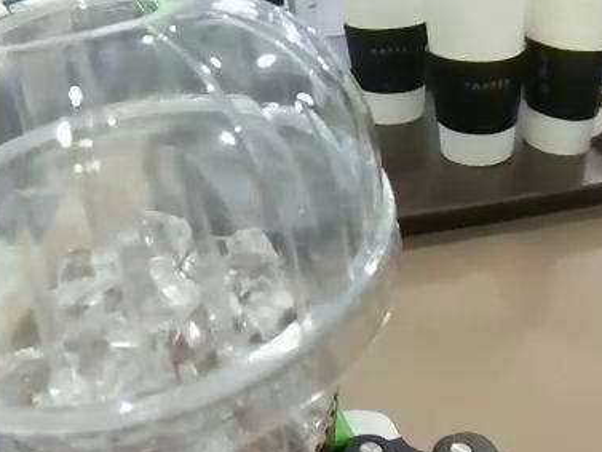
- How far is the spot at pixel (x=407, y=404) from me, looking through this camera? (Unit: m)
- 0.279 metres
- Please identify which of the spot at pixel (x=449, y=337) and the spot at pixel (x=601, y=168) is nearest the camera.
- the spot at pixel (x=449, y=337)
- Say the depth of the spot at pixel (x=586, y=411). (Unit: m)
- 0.257 metres
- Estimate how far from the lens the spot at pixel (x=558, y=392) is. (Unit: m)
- 0.271 metres
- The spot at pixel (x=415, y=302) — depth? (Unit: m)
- 0.340 metres
